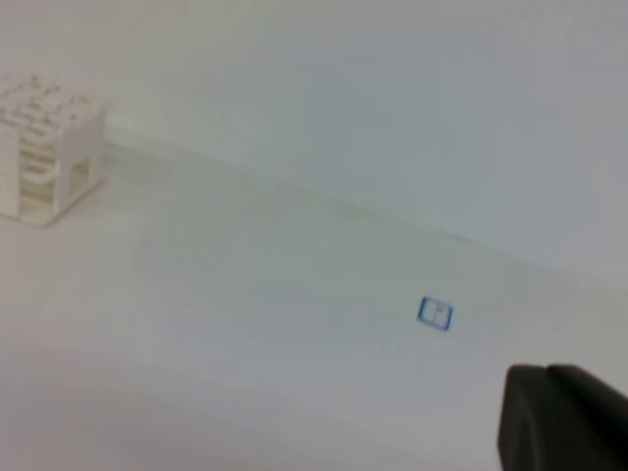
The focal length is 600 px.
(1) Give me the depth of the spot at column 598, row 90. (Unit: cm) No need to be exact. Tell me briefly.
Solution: Depth: 52cm.
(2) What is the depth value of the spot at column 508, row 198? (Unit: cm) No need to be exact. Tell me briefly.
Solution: Somewhere near 59cm.
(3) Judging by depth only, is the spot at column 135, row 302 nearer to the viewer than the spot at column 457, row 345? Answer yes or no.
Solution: Yes
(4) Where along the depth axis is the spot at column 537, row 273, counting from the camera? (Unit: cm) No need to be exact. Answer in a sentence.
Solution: I'd estimate 60cm.
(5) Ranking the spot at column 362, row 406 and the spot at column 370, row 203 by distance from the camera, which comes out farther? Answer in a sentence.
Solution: That's the spot at column 370, row 203.
